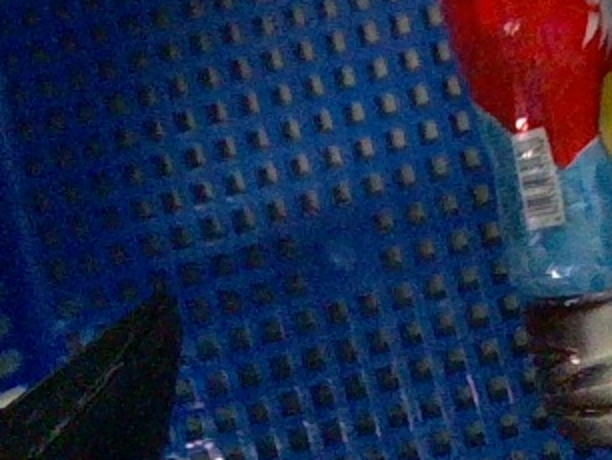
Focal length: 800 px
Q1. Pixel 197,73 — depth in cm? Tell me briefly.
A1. Somewhere near 34.2 cm.

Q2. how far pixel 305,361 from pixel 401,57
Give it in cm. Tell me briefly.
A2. Looks like 13.2 cm.

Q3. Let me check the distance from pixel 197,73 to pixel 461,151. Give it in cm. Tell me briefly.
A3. About 11.6 cm.

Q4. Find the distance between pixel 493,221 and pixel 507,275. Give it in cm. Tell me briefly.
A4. About 2.2 cm apart.

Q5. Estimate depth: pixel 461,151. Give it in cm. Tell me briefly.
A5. About 32.0 cm from the camera.

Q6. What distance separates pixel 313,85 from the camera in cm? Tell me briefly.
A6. Around 33.3 cm.

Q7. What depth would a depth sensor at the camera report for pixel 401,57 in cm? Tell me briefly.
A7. About 32.4 cm from the camera.

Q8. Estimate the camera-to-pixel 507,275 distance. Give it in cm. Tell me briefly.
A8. Its depth is about 31.7 cm.

